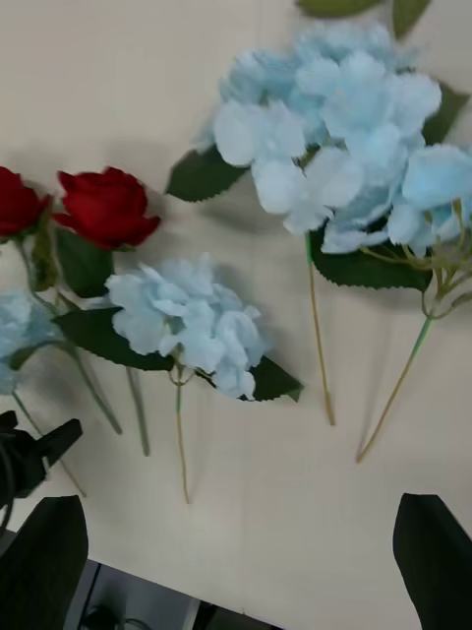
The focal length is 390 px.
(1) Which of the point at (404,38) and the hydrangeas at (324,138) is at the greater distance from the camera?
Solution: The point at (404,38)
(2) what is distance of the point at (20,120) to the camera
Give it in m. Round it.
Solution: Around 0.40 m
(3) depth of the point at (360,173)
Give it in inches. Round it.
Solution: Around 8 in
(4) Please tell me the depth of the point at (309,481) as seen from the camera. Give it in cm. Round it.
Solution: Around 39 cm
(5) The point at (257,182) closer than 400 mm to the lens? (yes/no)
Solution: Yes
